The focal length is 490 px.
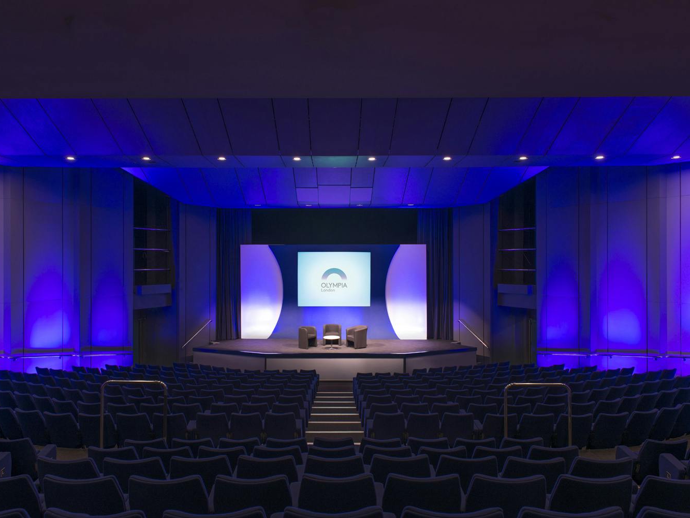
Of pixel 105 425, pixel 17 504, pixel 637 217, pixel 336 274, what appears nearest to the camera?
pixel 17 504

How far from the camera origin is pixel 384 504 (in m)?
3.26

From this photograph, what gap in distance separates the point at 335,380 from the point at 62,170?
1028cm

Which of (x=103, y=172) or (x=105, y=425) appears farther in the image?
(x=103, y=172)

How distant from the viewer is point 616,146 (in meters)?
11.5

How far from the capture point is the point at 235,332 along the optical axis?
753 inches

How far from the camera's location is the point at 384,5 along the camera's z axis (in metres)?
3.21

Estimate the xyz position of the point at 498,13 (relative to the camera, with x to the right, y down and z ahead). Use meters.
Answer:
(1.03, -1.64, 3.32)

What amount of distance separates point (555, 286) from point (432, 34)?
12899 mm

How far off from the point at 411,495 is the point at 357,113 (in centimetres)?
842

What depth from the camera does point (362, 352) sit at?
15.9 meters

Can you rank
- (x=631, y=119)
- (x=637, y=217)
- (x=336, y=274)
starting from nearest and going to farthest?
(x=631, y=119) < (x=637, y=217) < (x=336, y=274)

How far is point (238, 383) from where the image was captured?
945cm

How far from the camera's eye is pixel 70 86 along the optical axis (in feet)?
14.9

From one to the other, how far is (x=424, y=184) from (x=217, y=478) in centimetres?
1390

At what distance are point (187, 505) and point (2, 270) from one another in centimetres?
1320

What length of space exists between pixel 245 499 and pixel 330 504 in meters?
0.55

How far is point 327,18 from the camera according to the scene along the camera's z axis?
337 cm

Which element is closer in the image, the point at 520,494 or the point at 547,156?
the point at 520,494

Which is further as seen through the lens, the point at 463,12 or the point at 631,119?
the point at 631,119

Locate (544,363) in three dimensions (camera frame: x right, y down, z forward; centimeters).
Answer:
(594, 313, 1479)

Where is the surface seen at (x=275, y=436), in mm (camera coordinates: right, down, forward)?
(-917, 2324, 6409)

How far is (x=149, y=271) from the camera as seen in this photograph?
54.1 feet
